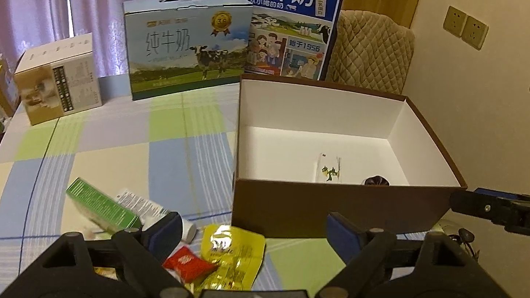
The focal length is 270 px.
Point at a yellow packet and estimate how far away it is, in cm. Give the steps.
Location: (235, 256)
Edges: (200, 255), (262, 261)
Span in pixels = sqrt((262 - 200)**2 + (261 - 255)**2) = 62 px
True span ~ 7.7 cm
Distance = focal length * true span / span in pixels = 270 * 7.7 / 62 = 33.5 cm
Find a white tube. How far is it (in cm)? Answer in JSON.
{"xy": [145, 208], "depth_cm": 36.7}
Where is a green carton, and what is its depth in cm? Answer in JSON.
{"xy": [103, 206], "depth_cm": 30.0}
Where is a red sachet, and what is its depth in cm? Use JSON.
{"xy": [186, 265], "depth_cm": 29.2}
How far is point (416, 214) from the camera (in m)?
0.34
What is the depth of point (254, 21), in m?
0.61
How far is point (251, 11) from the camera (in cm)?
53.9
